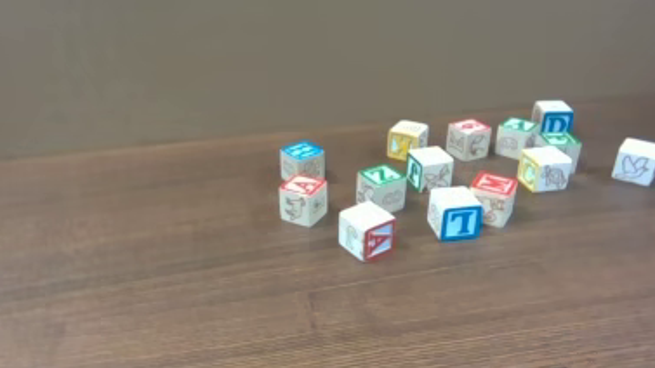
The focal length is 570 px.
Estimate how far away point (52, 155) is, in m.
0.60
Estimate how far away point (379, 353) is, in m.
0.34
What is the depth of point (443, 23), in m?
0.60
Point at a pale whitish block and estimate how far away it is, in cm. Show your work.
Position in the image: (640, 153)
Edges: (632, 181), (644, 141)
Span in pixels = √((644 − 632)² + (181 − 141)²) = 42 px
True span ≈ 3.6 cm
Distance from the camera = focal length × true span ÷ span in pixels = 570 × 3.6 ÷ 42 = 48.9 cm
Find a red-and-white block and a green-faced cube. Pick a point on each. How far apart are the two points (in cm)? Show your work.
Red-and-white block: pixel (494, 188), depth ≈ 43.8 cm
Green-faced cube: pixel (381, 183), depth ≈ 45.6 cm
Difference across the image ≈ 8.5 cm
Depth difference = 45.6 − 43.8 = 1.8 cm
Straight-line distance = √(difference across the image² + depth difference²) = √(8.5² + 1.8²) = 8.7 cm
